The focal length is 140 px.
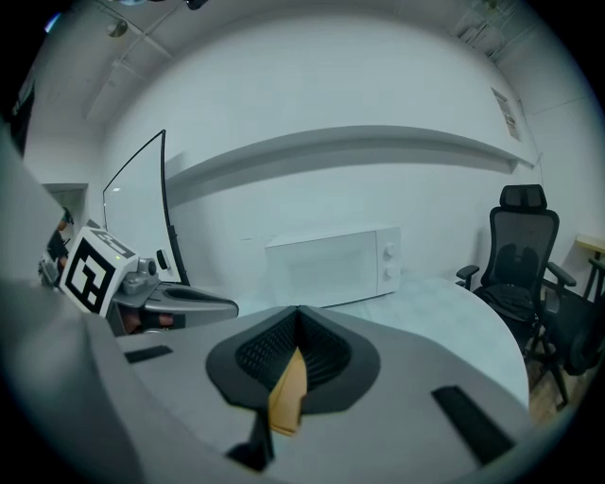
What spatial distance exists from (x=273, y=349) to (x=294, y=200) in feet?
2.571

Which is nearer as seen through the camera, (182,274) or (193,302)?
(193,302)

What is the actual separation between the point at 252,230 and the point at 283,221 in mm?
202

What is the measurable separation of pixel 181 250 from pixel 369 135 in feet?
4.994

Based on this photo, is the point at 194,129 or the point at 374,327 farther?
the point at 194,129

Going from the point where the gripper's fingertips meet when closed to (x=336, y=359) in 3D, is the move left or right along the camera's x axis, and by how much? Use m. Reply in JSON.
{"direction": "right", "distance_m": 0.024}

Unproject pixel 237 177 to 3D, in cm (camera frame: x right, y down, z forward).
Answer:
(-40.3, -38.2, 80.4)

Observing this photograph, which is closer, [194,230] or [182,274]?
[182,274]

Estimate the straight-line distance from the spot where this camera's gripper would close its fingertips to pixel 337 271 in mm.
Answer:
358

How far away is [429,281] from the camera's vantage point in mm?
467

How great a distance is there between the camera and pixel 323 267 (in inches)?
17.28

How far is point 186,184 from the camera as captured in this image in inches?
33.02

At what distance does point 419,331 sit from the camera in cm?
27.7

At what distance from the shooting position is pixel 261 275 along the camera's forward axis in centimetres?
89.9

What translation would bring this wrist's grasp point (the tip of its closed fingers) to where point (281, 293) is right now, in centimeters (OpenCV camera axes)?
(-6.4, 13.0, 34.9)

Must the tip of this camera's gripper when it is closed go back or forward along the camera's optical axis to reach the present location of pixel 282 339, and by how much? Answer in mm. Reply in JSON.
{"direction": "back", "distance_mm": 27}

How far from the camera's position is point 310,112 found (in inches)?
22.15

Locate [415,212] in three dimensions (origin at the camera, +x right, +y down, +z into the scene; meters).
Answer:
(0.692, -0.163, 0.737)

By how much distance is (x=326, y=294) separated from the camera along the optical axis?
0.456 meters

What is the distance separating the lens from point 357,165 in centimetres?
73.1

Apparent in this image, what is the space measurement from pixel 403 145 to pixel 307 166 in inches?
24.23

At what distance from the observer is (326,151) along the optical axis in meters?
0.734

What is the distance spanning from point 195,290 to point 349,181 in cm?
81.8

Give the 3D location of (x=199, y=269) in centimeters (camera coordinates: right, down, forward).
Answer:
(-79.8, 24.3, 95.8)

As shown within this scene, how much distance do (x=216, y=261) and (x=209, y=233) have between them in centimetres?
20.1

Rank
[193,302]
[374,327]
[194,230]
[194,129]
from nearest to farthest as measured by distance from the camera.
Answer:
[374,327] < [193,302] < [194,129] < [194,230]

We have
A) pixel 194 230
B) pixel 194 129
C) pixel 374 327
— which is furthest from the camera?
pixel 194 230
